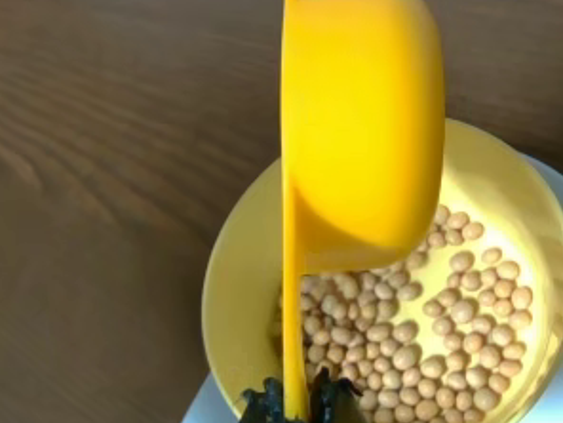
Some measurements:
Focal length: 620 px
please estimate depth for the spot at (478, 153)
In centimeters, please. The spot at (478, 153) sits about 19.6 cm away.
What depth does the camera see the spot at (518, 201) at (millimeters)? 195 mm from the camera.
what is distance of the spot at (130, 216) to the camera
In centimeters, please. 35.9 cm or so.
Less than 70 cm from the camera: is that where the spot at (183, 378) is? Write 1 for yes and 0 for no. 1
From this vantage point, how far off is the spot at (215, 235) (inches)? The depth is 12.9 in.
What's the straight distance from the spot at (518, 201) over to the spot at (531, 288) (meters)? About 0.032 m, straight-line.
